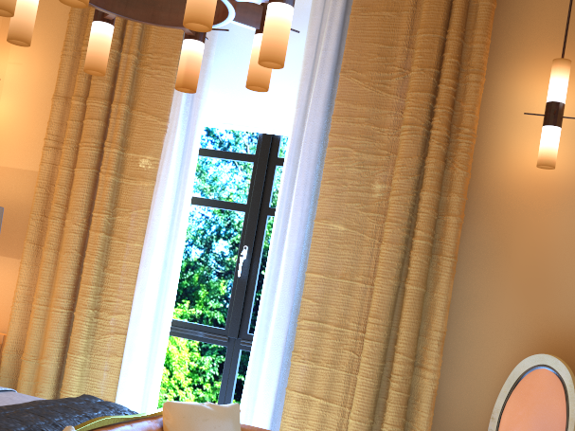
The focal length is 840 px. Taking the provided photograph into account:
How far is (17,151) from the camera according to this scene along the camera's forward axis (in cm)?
509

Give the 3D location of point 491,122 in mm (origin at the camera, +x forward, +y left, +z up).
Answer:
(4466, -1052, 480)

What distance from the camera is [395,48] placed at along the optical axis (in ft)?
14.7

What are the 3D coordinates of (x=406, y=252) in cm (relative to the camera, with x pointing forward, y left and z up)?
(434, -60, -19)

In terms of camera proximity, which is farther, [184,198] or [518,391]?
[184,198]

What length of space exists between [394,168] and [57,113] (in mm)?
1976

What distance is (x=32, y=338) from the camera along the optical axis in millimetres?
4665

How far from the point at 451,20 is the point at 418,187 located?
868 millimetres

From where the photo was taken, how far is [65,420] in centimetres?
314

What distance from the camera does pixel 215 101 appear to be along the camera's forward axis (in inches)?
200

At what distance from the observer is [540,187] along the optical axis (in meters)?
4.37

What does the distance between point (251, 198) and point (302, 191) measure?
554mm

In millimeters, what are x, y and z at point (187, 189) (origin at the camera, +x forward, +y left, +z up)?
(4706, 566, 144)

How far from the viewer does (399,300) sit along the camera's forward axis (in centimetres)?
432

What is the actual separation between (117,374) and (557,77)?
2.76 meters

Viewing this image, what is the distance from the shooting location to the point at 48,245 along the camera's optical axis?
15.5 feet

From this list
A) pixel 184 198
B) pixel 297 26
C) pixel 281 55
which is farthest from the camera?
pixel 297 26

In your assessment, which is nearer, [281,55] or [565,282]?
[281,55]

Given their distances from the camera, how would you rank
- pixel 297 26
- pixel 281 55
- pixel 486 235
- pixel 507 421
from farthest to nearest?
1. pixel 297 26
2. pixel 486 235
3. pixel 507 421
4. pixel 281 55

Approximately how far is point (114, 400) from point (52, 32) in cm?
228

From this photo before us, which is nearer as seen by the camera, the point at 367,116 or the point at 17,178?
the point at 367,116

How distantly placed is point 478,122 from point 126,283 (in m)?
2.09

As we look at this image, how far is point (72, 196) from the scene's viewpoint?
4721 millimetres
